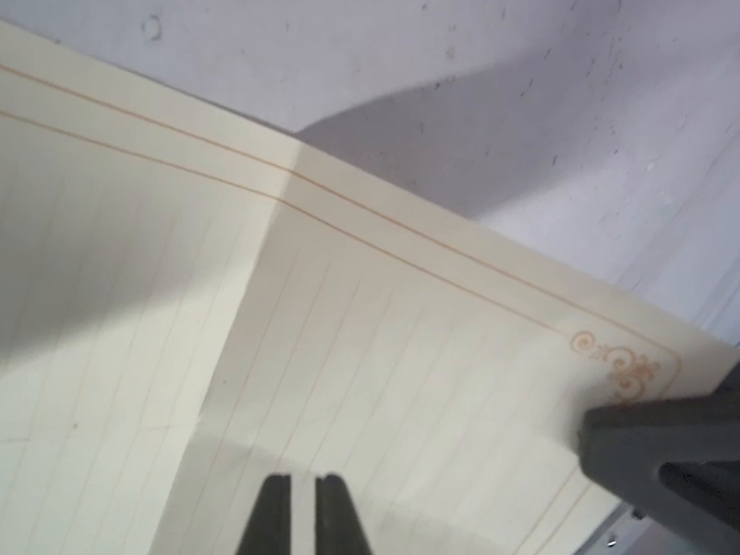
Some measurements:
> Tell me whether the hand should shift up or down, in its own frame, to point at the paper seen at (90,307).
up
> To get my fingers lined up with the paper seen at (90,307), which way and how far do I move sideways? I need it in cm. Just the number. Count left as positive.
4.6
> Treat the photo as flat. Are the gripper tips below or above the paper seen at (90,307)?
below
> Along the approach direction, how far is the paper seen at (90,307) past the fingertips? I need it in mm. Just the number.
26
